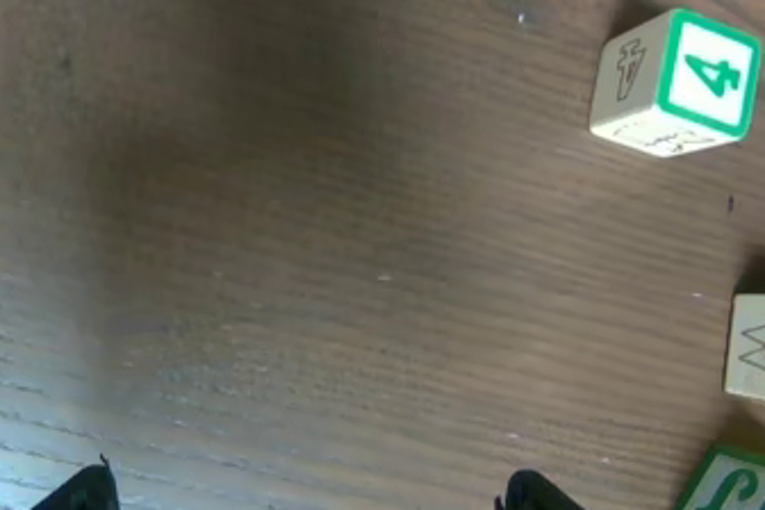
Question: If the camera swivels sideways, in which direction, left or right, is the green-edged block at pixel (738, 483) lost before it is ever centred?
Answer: left

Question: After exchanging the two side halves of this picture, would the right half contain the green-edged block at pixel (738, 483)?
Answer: no

